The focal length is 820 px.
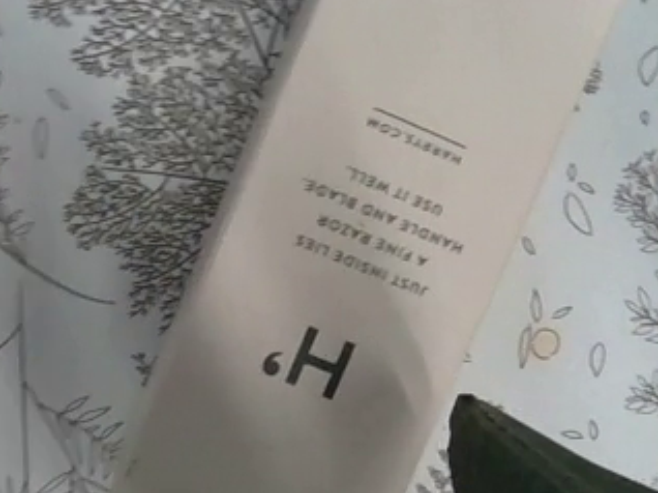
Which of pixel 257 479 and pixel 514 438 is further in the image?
pixel 257 479

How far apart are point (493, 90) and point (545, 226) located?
0.05 meters

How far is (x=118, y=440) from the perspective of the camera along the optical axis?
0.622ft

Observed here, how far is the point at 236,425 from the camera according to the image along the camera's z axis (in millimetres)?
160

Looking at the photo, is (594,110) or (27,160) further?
(594,110)

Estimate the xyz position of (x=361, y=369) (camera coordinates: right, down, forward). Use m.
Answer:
(0.006, 0.025, 0.164)

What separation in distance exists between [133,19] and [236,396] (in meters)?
0.09

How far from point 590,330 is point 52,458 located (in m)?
0.14

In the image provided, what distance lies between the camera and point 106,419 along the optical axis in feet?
0.62

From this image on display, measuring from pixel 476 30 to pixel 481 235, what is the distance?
1.55 inches

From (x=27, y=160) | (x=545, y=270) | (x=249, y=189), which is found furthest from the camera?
(x=545, y=270)

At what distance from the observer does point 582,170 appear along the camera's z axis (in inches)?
8.12

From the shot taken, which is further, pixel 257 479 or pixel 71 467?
pixel 71 467

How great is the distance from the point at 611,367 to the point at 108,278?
4.95 inches

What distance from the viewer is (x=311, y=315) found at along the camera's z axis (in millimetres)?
162

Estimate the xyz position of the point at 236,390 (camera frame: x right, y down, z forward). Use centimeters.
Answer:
(-1.8, 2.9, 16.0)

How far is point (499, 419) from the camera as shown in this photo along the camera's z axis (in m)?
0.14

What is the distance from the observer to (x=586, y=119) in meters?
0.21

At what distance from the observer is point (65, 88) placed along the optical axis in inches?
7.26

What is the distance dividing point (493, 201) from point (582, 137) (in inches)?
2.00

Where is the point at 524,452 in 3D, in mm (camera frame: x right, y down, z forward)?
(27, 29, 117)

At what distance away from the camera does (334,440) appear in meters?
0.16

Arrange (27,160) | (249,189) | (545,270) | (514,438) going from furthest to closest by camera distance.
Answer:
1. (545,270)
2. (27,160)
3. (249,189)
4. (514,438)
